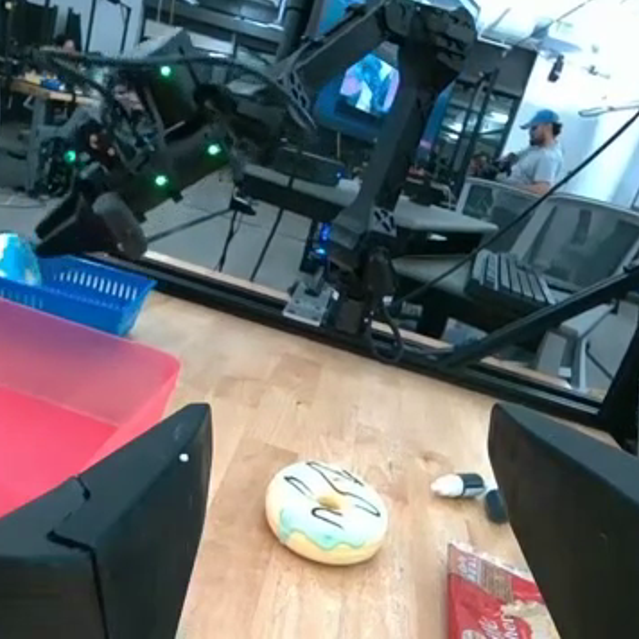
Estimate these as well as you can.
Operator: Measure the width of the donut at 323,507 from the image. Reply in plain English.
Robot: Around 7.8 centimeters across.
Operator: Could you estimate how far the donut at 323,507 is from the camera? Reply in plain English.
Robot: I'd say 37.3 centimeters.
